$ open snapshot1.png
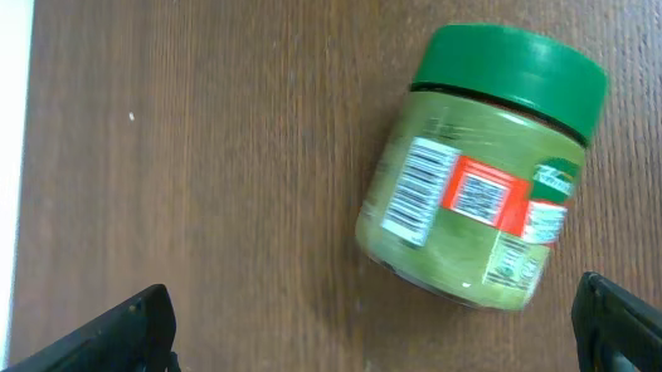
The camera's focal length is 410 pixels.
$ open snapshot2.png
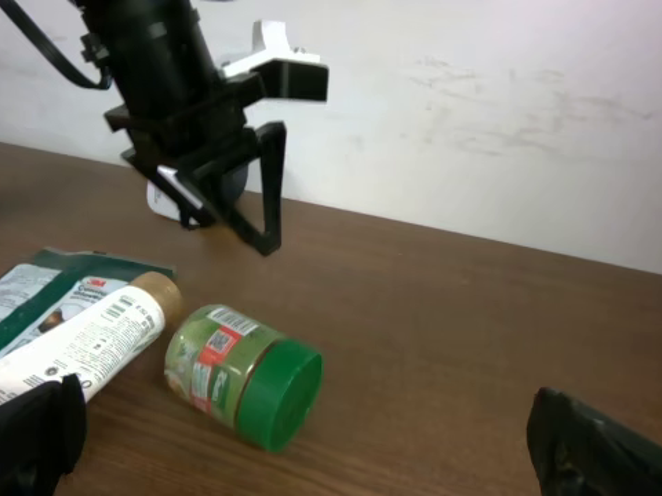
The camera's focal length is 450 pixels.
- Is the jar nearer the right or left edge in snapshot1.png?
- Right.
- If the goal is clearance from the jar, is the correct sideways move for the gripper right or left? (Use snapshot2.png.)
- Right.
